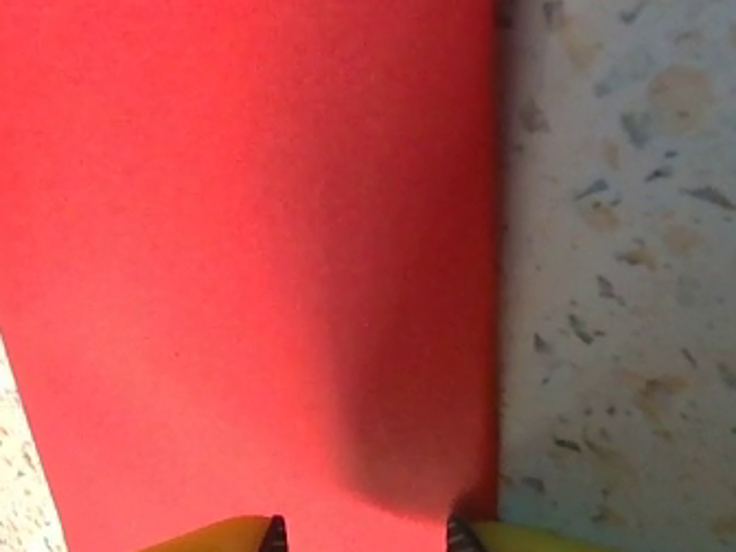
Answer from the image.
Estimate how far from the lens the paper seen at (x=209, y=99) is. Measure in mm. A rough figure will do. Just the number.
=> 92
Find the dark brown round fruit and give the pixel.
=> Can't see any dark brown round fruit
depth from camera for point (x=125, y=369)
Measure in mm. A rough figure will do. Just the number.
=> 129
